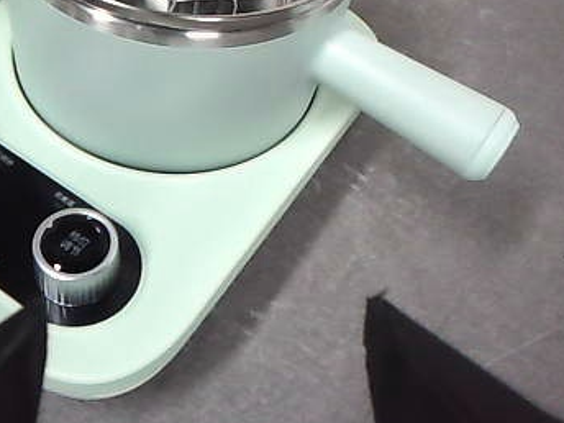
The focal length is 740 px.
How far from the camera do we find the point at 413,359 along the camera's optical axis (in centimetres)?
10.2

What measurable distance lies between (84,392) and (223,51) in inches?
5.45

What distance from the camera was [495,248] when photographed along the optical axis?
0.411 metres

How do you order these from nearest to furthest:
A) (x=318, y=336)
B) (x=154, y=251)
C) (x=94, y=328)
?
(x=94, y=328), (x=154, y=251), (x=318, y=336)

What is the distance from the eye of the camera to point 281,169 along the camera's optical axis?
1.125 feet

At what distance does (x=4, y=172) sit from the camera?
0.310 meters

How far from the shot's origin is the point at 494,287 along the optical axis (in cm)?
39.8

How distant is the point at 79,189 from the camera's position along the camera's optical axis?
31.6cm

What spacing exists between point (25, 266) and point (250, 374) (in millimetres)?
116

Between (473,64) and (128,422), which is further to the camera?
(473,64)

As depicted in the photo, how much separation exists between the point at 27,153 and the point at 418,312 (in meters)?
0.205

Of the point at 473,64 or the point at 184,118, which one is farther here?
the point at 473,64

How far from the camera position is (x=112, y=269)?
0.285m

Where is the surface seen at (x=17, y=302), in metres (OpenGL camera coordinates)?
(-0.102, -0.035, -0.281)

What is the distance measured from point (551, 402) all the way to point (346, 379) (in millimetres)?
96

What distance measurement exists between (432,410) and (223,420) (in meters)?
0.249

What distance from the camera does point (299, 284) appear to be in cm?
37.6

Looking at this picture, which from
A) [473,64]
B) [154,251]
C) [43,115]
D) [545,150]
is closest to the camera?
[154,251]

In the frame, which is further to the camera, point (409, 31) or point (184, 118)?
point (409, 31)

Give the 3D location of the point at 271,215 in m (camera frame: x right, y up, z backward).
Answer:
(-0.005, -0.002, -0.328)

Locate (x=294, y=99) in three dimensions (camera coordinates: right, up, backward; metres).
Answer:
(0.006, 0.050, -0.326)

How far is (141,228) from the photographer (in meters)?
0.312
